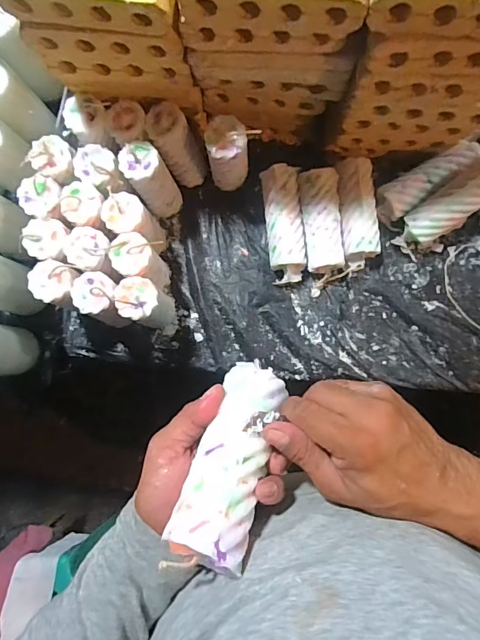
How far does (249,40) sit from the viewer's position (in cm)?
42.0

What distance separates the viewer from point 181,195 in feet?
2.11

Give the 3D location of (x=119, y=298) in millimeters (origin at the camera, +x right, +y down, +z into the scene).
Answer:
(-143, -26, 501)

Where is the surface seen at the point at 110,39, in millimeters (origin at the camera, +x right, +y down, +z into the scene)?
(-128, -279, 417)

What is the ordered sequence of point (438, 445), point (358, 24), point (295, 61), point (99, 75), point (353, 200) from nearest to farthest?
point (438, 445) → point (358, 24) → point (295, 61) → point (99, 75) → point (353, 200)

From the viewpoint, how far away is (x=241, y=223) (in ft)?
2.13

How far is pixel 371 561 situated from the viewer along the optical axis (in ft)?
0.84

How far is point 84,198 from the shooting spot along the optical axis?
0.52 metres

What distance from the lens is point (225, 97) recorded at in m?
0.56

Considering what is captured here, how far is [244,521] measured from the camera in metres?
0.27

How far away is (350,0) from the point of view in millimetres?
349

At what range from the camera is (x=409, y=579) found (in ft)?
0.81

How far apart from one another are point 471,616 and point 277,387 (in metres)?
0.18

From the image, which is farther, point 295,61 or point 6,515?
point 6,515

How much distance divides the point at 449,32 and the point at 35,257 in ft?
1.62

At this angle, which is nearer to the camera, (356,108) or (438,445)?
(438,445)

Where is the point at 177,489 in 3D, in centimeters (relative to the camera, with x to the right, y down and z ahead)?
(-4.4, 11.9, 29.7)

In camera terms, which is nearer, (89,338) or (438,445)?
(438,445)

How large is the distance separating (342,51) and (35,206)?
39.7cm

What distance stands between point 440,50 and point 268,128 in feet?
0.91

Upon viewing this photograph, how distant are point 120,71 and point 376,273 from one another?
1.389 ft

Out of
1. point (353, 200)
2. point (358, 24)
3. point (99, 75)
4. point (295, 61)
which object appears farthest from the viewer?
point (353, 200)

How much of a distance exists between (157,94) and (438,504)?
51.5cm
